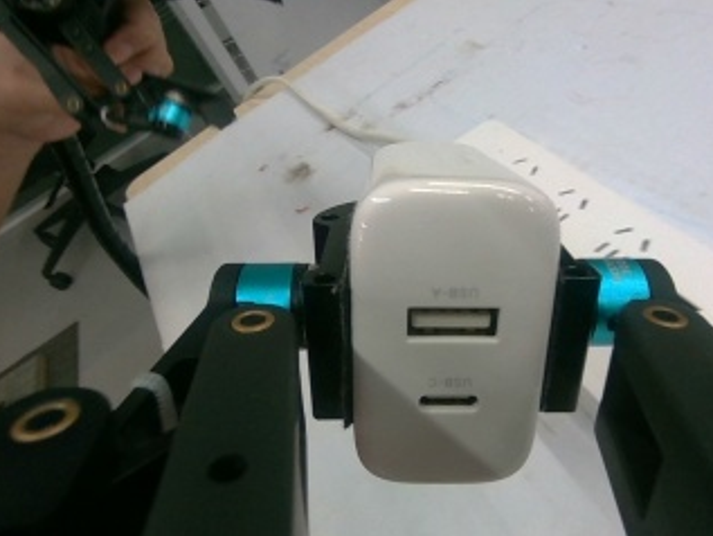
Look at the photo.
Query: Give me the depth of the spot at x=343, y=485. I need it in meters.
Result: 0.249 m.
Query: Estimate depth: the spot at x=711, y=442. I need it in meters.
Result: 0.050 m.
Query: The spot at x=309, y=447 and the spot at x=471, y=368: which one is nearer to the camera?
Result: The spot at x=471, y=368.
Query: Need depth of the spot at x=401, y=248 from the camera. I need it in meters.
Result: 0.078 m.
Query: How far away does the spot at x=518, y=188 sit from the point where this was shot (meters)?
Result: 0.075 m.
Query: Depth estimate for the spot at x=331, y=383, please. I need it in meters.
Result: 0.091 m.
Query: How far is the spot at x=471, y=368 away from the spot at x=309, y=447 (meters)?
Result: 0.209 m.
